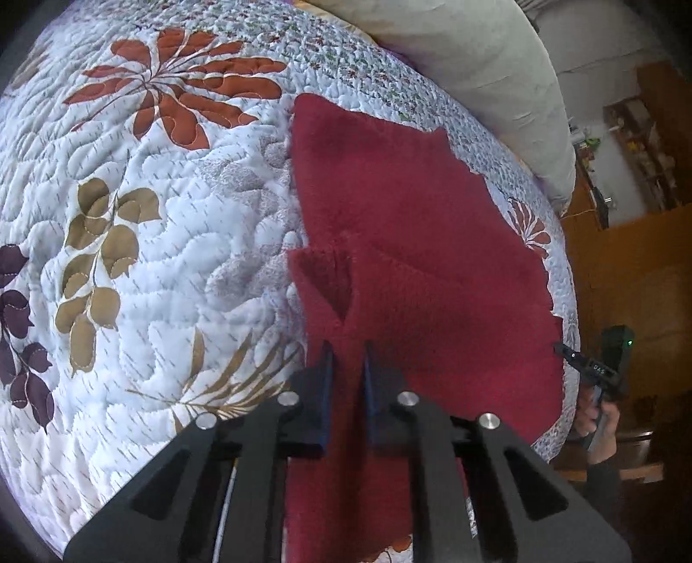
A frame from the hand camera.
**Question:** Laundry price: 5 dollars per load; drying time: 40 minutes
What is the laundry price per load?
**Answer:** 5 dollars

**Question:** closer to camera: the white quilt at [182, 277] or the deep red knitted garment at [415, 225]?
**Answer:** The white quilt, it seems.

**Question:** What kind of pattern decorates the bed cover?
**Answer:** It has leaves and flowers in rust, golden brown and dark purple on a white background.

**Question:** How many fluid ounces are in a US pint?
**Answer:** There are 16 US fluid ounces in a US pint.

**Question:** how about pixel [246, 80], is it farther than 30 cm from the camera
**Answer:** no

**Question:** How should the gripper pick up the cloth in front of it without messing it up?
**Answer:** Pinch it gently through all its layers and lift slowly so that it doesn't unfold or drag the bedding along.

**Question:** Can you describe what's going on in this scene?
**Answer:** A dark two-jawed gripper is reaching over a red piece of fabric laid on a patterned quilt. A pale pillow-like shape sits at the top, and on the right a person's hand holds a dark device with a small green light.

